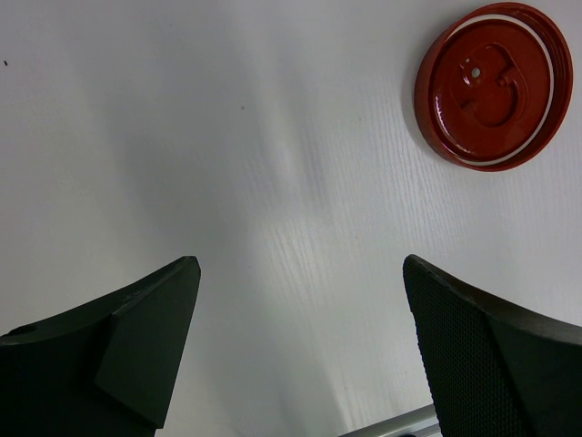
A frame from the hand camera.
distance from camera to the surface at column 161, row 114: 244mm
the table at column 227, row 137 depth value: 253mm
depth order the surface at column 432, row 301 vs the surface at column 524, row 220 - farther: the surface at column 524, row 220
the table at column 227, row 137–the red lid at column 494, row 85 distance: 205mm
greater camera distance (the surface at column 76, row 82, the surface at column 552, row 136): the surface at column 552, row 136
sensor-to-red lid at column 494, row 85 distance: 267mm
